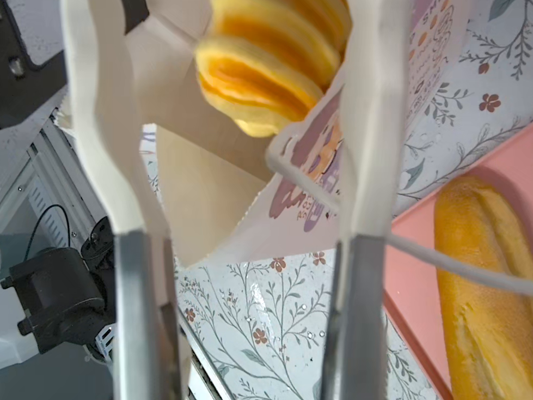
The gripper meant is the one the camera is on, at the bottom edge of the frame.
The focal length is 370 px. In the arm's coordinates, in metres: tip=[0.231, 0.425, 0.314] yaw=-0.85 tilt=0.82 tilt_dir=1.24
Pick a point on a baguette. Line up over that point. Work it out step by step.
Baguette: at (489, 319)
Where the gripper would land: (244, 379)
Offset right in the image ≈ 0.076 m
Offset up in the image ≈ -0.012 m (as if seen from straight overhead; perspective puts the point's pixel above the landing spot)
Image right, in the arm's axes = (cos(yaw), sin(yaw)) = (cos(-0.85), sin(-0.85)) = (0.660, -0.751)
Image up, in the arm's axes = (-sin(yaw), cos(yaw)) = (0.751, 0.660)
Move = offset right × image right + offset up × image up = 0.076 × (0.660, -0.751) + (-0.012) × (0.751, 0.660) = (0.041, -0.065) m
Target = tip + move = (0.231, 0.425) + (0.041, -0.065) = (0.272, 0.360) m
Length of the move = √(0.041² + (-0.065)²) = 0.077 m
Already lined up (within 0.02 m)? 0.077 ≥ 0.02, so no
